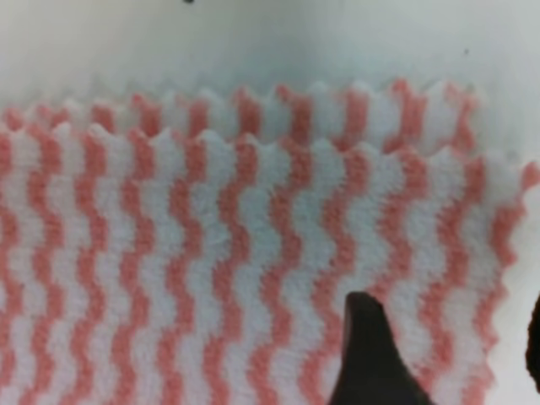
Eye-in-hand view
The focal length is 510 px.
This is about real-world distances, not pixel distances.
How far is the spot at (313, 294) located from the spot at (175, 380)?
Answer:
5.1 cm
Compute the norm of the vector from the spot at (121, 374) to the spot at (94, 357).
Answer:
1.0 cm
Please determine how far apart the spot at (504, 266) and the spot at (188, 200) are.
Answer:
8.9 cm
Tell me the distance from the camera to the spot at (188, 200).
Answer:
15.1 cm
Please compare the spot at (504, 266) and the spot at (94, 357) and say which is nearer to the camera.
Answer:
the spot at (504, 266)
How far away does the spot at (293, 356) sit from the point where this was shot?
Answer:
15.0 cm
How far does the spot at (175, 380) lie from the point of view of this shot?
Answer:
15.7 cm
